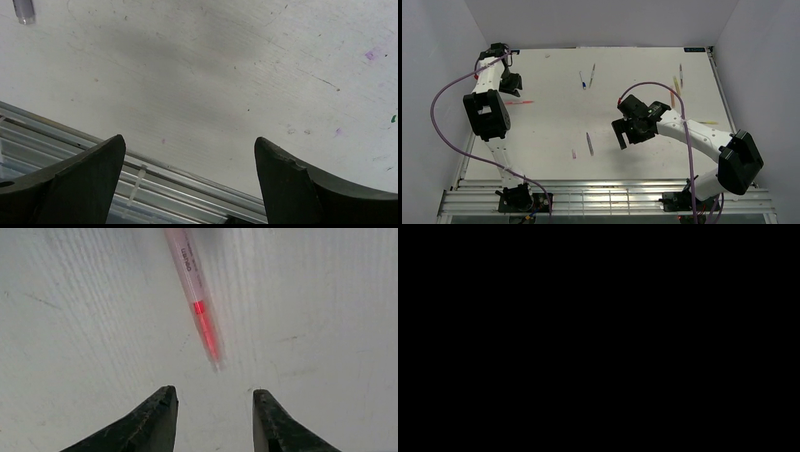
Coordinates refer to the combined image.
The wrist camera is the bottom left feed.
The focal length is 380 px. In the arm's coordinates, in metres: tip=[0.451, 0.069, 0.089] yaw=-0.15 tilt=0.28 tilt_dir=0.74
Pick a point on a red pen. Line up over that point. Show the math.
Red pen: at (181, 251)
Where the gripper would land: (195, 306)
Error right in the image ≈ -0.006 m
Error up in the image ≈ 0.031 m
Image right, in the arm's axes = (cos(yaw), sin(yaw)) = (cos(-0.15), sin(-0.15)) = (0.989, -0.149)
Image up, in the arm's axes = (-sin(yaw), cos(yaw)) = (0.149, 0.989)
Move = error right × image right + error up × image up = -0.006 × (0.989, -0.149) + 0.031 × (0.149, 0.989) = (-0.001, 0.032) m
Goal = tip + move = (0.451, 0.069) + (-0.001, 0.032) = (0.450, 0.101) m
Distance to move = √((-0.001)² + 0.032²) = 0.032 m
Lined up already (within 0.02 m)? 0.032 ≥ 0.02, so no
